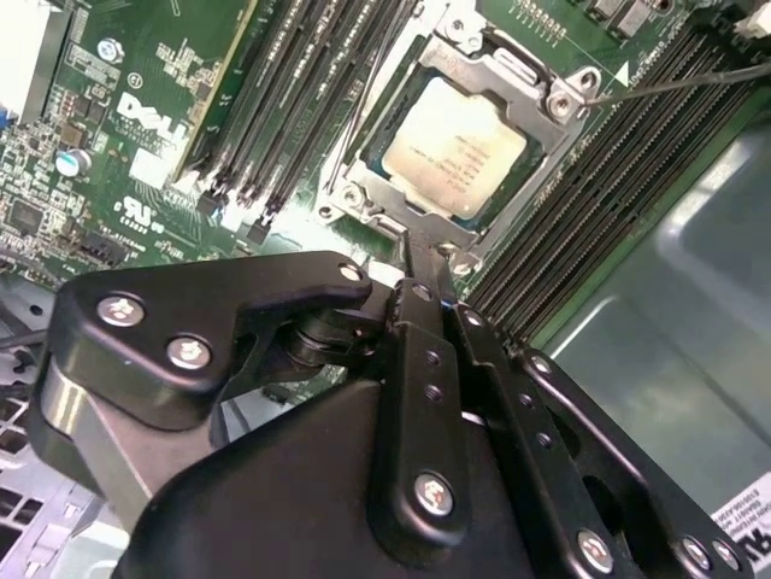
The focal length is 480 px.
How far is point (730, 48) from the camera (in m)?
0.166
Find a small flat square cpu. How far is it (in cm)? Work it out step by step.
Position in the image: (458, 150)
Endpoints: (422, 197), (487, 99)
Apparent size = √((487 - 422)² + (197 - 99)²) = 118 px
True size ≈ 4.2 cm
Distance = focal length × true size / apparent size = 480 × 4.2 / 118 = 17.1 cm
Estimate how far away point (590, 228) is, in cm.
19.8
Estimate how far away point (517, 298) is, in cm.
21.3
